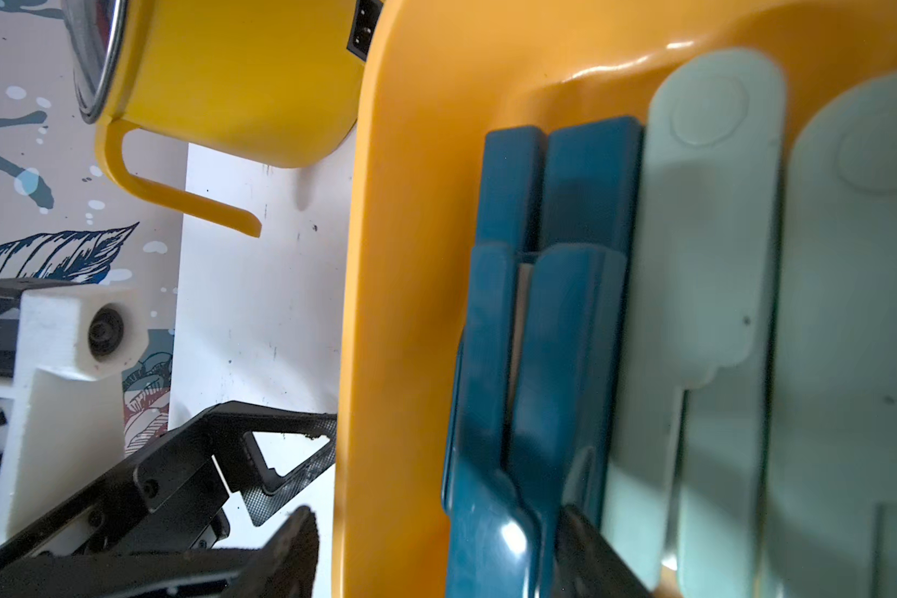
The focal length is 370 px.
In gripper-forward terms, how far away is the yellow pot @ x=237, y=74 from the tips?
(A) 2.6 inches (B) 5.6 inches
(B)
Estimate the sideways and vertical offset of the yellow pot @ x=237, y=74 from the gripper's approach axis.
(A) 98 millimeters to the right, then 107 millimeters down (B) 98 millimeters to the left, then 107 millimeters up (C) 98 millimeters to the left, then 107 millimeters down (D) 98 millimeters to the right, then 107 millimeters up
(B)
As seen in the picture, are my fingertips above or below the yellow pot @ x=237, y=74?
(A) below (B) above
(A)
